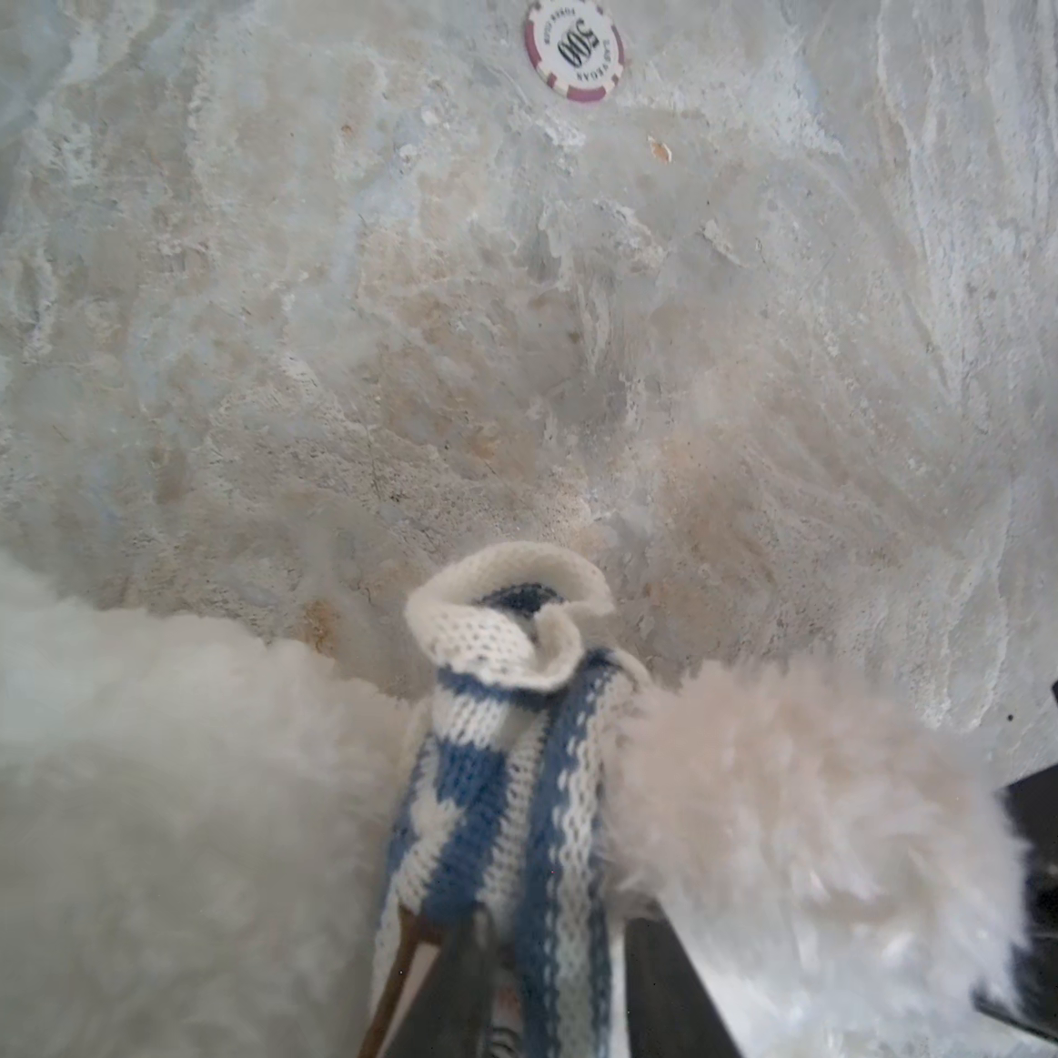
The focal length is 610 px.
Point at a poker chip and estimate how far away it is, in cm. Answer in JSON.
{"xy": [572, 46], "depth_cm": 23.9}
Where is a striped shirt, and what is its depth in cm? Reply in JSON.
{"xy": [518, 756], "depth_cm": 9.7}
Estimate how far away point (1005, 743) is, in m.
0.278
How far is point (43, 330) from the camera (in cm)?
18.2
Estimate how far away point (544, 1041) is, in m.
0.083
